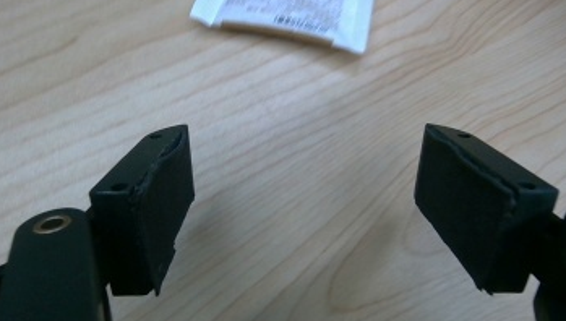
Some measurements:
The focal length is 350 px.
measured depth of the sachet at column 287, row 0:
13.8 cm.
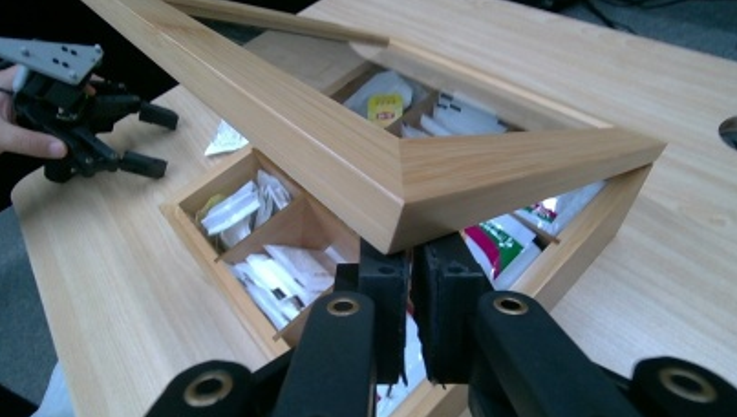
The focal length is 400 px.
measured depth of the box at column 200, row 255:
25.0 cm.
